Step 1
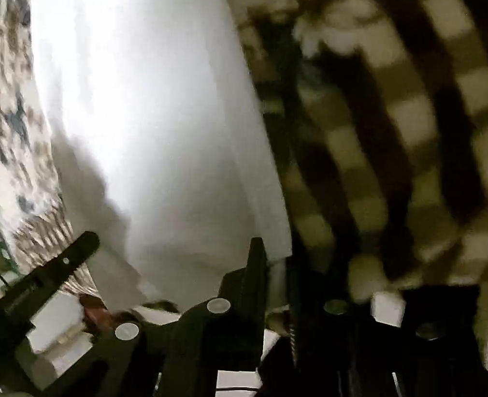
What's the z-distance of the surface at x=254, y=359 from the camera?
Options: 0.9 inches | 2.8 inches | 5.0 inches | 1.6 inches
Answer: 2.8 inches
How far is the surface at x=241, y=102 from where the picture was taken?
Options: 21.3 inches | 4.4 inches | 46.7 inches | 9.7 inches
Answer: 4.4 inches
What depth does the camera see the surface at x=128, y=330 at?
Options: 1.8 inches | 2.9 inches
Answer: 2.9 inches
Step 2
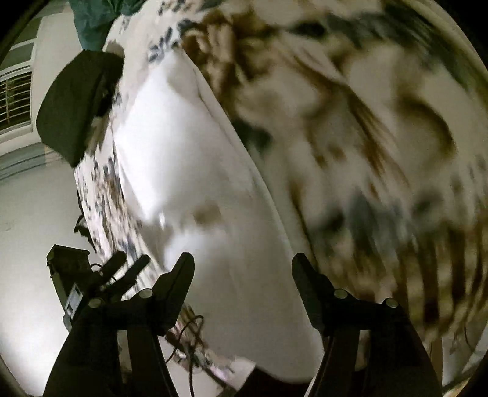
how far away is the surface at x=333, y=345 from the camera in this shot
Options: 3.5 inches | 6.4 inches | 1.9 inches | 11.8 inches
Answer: 1.9 inches
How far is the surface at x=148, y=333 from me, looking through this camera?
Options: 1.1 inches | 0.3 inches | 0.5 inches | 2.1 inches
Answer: 2.1 inches
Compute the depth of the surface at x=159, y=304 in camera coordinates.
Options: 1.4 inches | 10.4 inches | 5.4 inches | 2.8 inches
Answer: 2.8 inches
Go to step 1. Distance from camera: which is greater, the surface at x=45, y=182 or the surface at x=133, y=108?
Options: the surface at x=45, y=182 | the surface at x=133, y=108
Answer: the surface at x=45, y=182
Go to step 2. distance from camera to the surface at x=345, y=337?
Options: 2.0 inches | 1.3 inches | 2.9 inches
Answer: 2.0 inches
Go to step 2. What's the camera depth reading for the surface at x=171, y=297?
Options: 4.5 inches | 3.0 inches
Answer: 3.0 inches
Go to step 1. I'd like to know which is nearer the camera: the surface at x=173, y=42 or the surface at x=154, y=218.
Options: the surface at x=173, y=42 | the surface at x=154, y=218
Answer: the surface at x=173, y=42
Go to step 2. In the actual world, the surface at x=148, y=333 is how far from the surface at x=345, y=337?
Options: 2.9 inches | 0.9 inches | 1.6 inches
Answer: 2.9 inches
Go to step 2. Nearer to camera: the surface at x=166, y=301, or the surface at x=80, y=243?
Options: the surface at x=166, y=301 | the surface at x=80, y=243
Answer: the surface at x=166, y=301
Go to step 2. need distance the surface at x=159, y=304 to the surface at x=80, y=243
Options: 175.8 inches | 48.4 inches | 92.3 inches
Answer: 92.3 inches
